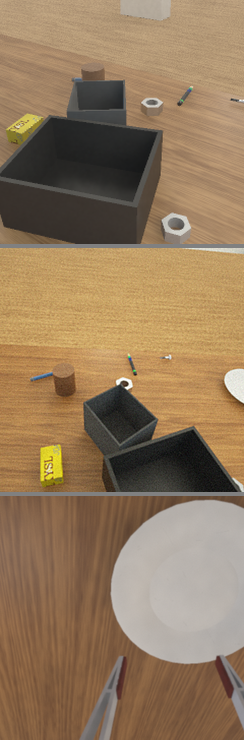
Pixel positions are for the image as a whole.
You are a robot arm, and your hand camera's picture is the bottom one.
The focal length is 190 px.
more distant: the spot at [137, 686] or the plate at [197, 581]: spot at [137, 686]
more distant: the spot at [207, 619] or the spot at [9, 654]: spot at [9, 654]
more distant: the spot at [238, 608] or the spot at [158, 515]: spot at [238, 608]
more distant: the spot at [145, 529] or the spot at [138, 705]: spot at [138, 705]
